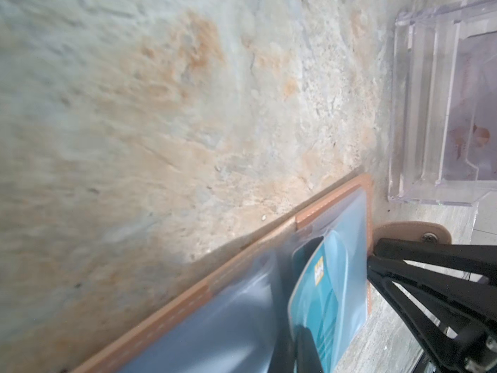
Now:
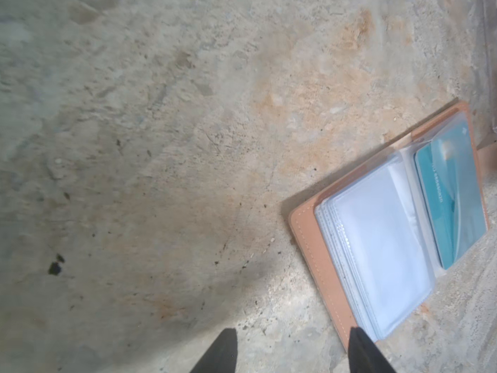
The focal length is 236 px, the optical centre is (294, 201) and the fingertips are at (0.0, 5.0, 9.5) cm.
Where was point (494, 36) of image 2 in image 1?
[400, 90]
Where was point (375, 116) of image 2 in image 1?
[226, 222]
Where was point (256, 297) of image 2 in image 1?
out of view
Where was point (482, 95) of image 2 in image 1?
[381, 162]
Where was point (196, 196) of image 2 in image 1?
out of view
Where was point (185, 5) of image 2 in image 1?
out of view
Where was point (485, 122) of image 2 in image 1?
[381, 192]
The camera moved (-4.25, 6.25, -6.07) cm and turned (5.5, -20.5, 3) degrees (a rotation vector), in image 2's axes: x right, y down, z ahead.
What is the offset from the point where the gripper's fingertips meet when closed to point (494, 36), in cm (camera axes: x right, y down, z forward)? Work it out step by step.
Same point in image 1: (400, 90)
Lens distortion: small, but non-square pixels can throw off triangulation
Depth by eye: about 17.9 cm
Right of the camera: about 15.2 cm
Down from the camera: about -11.7 cm
Offset = (right, down, depth) - fingertips = (15.2, -11.7, 17.9) - (0.0, 5.0, 9.5) = (15.2, -16.7, 8.4) cm
Between the fingers? no
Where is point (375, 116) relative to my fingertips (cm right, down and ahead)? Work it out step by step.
Same point in image 1: (226, 222)
Lens distortion: small
Without the rotation = (226, 222) rotated by (-5.5, 20.5, -3) degrees = (314, 245)
Shift in y = 245 - 116 = 129 px
Pixels from centre = 245 - 201 = 44 px
Depth = (focal length * move down - pixels from centre * move ahead) / shift = (236 * 6.25 - 44 * (-6.07)) / 129 = (1475 - (-267.08)) / 129 = 1742.08 / 129 = 13.5 cm
Right of the camera: about 4.7 cm
Down from the camera: about -4.6 cm
Offset = (right, down, depth) - fingertips = (4.7, -4.6, 13.5) - (0.0, 5.0, 9.5) = (4.7, -9.6, 4.0) cm
Between the fingers? no
